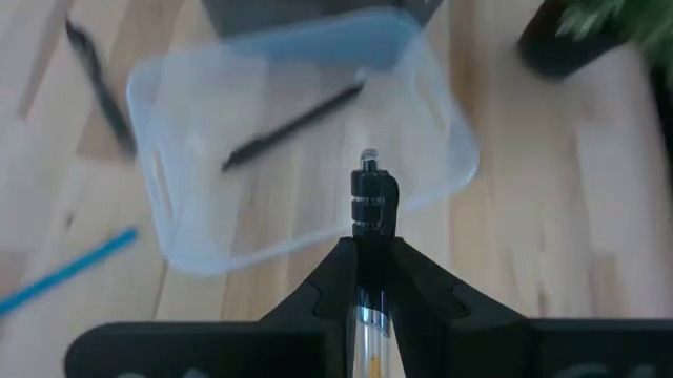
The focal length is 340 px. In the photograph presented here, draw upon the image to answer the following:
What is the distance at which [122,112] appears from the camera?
0.279 meters

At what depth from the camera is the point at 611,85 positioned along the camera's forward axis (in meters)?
0.358

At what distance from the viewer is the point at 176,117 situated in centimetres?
28.5

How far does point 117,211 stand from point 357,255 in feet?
0.781

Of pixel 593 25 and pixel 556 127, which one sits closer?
pixel 593 25

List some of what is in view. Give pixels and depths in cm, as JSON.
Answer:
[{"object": "black pen", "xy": [364, 202], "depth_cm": 10.5}]

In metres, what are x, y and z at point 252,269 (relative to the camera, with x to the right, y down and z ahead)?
(-0.064, 0.059, 0.258)

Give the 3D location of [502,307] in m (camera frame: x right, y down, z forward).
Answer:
(0.031, 0.022, 0.064)

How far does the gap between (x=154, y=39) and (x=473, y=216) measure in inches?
12.78

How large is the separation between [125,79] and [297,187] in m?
0.175

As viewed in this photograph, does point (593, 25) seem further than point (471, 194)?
No

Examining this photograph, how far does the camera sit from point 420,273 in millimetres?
79

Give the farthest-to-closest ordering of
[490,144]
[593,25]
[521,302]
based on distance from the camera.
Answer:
[490,144]
[521,302]
[593,25]

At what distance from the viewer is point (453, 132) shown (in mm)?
317

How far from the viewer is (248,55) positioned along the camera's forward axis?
311 mm

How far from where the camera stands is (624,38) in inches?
9.93

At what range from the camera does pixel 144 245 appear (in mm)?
252

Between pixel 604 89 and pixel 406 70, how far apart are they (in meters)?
0.216
